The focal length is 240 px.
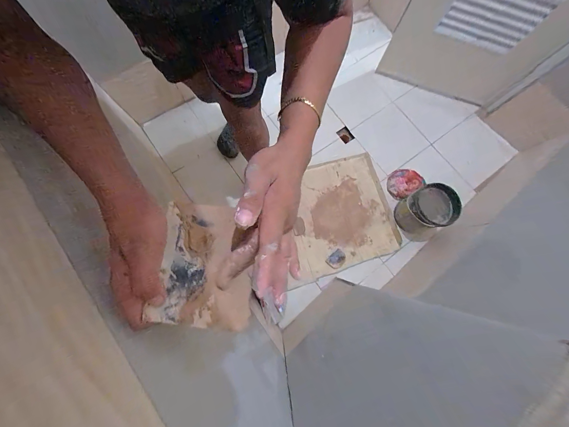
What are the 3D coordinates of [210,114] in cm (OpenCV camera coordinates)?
(-35.9, -48.4, 118.0)

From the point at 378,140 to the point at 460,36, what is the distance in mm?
523

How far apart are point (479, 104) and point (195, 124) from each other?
62.80 inches

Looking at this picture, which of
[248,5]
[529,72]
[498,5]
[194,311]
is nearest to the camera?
[194,311]

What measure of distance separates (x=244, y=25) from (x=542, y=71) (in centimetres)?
138.4

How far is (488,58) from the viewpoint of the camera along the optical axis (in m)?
1.348

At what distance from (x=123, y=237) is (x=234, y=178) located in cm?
104.4

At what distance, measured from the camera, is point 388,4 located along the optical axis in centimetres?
117.1

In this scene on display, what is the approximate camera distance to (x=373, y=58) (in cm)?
127.7

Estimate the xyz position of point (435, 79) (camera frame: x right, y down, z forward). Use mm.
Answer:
(1072, -952, 1715)

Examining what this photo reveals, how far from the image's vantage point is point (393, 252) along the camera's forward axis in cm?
111.6

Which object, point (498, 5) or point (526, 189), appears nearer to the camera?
point (498, 5)

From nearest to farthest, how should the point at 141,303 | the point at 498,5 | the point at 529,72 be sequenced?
1. the point at 141,303
2. the point at 498,5
3. the point at 529,72

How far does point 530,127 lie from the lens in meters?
1.135

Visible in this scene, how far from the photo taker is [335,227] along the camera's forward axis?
43.49 inches

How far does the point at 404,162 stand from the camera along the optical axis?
1.237m

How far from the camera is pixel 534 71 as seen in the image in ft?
3.620

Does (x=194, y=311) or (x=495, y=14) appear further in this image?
(x=495, y=14)

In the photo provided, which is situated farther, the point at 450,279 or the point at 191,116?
the point at 191,116

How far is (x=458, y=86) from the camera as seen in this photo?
1.563 m

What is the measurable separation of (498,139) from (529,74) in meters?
0.298

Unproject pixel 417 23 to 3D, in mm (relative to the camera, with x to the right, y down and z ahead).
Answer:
(960, -1376, 1749)

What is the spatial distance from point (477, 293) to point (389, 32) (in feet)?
4.205
